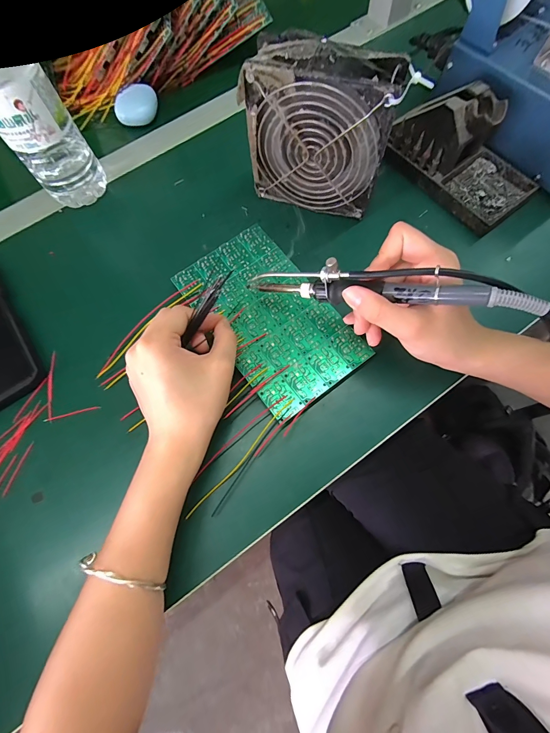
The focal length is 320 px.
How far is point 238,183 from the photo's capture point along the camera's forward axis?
0.350m

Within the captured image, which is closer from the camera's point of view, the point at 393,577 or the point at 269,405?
the point at 269,405

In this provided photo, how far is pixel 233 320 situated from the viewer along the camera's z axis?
291 mm

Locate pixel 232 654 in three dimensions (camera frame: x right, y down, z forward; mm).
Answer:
(-112, 764, 848)

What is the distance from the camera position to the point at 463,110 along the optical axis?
0.937 ft

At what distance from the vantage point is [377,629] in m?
0.308

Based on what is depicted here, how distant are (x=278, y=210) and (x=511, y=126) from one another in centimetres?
24.0

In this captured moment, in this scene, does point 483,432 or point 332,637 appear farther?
point 483,432

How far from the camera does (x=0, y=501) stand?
0.264 m

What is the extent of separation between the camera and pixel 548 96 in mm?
283

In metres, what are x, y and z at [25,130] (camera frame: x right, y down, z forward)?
(-0.214, -0.203, 0.275)

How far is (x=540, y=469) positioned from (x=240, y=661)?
3.106 feet

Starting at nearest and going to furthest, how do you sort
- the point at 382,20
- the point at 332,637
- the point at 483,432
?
the point at 332,637
the point at 382,20
the point at 483,432

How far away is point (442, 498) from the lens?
0.340 metres

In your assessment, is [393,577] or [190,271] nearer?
[190,271]

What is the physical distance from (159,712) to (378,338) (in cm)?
111.1

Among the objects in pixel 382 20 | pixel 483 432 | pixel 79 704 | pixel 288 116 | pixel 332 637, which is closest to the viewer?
pixel 79 704

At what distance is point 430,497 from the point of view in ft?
1.132

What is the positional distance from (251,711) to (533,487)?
95.1 centimetres

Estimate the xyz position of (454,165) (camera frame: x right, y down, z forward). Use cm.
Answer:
(17.7, -19.9, 31.6)

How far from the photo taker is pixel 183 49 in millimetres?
394

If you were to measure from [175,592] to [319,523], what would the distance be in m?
0.202
